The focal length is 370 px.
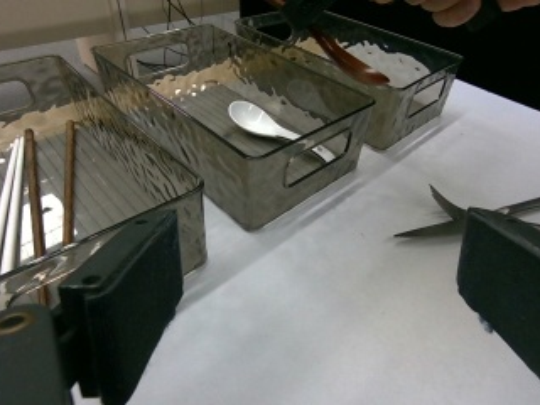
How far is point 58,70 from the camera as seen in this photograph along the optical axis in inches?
14.66

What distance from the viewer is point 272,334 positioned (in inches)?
9.54

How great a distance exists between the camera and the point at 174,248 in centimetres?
9.3

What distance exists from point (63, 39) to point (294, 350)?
1651 mm

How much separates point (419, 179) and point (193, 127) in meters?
0.233

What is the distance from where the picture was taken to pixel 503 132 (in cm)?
45.5

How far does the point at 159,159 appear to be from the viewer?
280 mm

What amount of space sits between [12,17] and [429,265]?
64.30 inches

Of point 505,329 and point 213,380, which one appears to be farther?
point 213,380

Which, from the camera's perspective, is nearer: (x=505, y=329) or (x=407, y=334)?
(x=505, y=329)

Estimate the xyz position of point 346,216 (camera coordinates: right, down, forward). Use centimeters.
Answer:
(7.0, 1.3, 32.8)

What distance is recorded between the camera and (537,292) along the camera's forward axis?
67 mm

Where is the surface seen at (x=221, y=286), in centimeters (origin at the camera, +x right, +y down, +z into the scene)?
(-3.5, 6.1, 26.9)

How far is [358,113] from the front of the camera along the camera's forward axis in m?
0.317

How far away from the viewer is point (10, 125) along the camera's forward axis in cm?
38.0

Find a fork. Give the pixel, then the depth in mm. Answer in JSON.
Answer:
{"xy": [517, 206], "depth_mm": 339}

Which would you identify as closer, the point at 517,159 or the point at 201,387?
the point at 201,387

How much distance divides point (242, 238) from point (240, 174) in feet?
0.194
